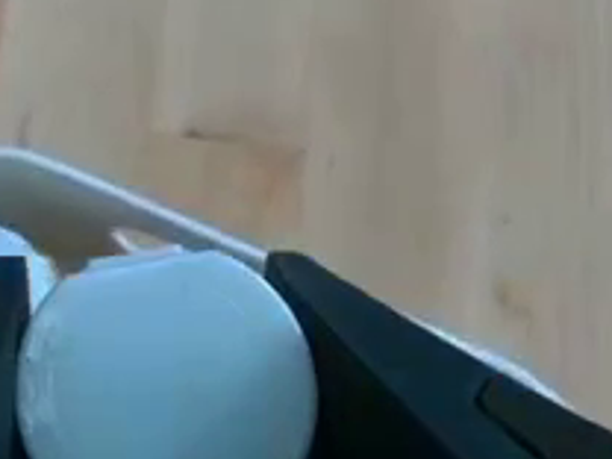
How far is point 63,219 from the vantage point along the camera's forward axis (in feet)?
0.593

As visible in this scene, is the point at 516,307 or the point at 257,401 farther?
the point at 516,307

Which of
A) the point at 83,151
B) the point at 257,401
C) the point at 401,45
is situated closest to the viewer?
the point at 257,401

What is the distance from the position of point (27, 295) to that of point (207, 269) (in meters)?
0.019

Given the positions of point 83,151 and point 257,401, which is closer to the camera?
point 257,401

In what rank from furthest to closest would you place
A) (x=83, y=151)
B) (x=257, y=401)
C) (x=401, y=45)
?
(x=401, y=45)
(x=83, y=151)
(x=257, y=401)

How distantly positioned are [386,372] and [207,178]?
0.187 metres

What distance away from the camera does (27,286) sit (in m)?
0.095

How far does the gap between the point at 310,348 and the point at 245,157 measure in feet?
0.588

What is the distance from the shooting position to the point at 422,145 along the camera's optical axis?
27.6 centimetres

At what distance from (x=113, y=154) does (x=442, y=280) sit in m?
0.093

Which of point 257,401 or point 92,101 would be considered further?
point 92,101

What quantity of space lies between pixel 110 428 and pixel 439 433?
1.12 inches

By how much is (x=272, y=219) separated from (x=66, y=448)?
0.183 m

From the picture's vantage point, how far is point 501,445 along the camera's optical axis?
0.232ft

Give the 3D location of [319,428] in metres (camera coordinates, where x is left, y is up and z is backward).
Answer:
(-0.001, -0.018, -0.090)

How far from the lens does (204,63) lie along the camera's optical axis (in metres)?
0.271

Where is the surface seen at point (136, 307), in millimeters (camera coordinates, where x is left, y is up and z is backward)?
(15, -7, -87)

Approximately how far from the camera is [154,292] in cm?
8.8

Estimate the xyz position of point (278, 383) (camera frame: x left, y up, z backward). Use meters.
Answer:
(0.003, -0.014, -0.088)

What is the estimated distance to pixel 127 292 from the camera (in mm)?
87

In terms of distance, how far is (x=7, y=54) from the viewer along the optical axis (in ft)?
0.858

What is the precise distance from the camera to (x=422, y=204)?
272 mm
